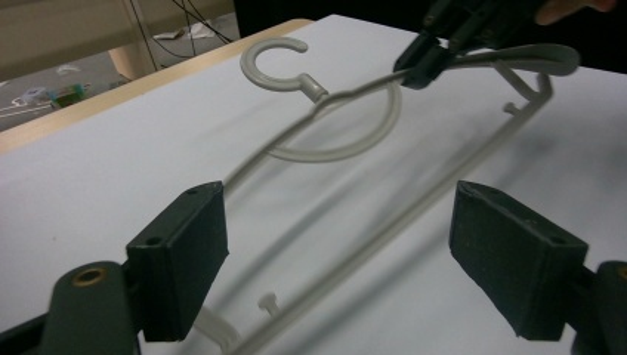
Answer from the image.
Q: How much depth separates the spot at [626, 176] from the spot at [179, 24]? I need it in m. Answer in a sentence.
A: The camera's distance to the spot at [179, 24] is greater than its distance to the spot at [626, 176] by 1.149 meters.
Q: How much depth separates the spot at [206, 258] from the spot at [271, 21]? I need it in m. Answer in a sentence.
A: The camera's distance to the spot at [271, 21] is greater than its distance to the spot at [206, 258] by 1.185 meters.
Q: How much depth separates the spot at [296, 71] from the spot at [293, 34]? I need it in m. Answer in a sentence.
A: The camera's distance to the spot at [293, 34] is greater than its distance to the spot at [296, 71] by 0.093 meters.
